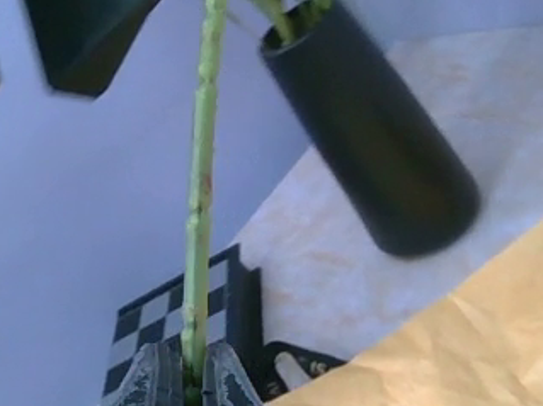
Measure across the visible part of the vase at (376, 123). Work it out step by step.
True size ≈ 8.2 cm
Edges: (322, 157), (416, 99)
Size in pixels = √((416 - 322)² + (157 - 99)²) = 110 px
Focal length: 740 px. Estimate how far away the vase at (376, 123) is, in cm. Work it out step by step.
Distance from the camera = focal length · true size / size in pixels = 740 · 8.2 / 110 = 55.2 cm
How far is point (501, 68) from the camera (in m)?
0.726
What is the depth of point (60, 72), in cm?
24.9
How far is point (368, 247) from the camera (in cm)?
66.1
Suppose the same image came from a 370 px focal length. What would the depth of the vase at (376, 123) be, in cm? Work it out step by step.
Distance from the camera = focal length · true size / size in pixels = 370 · 8.2 / 110 = 27.6 cm
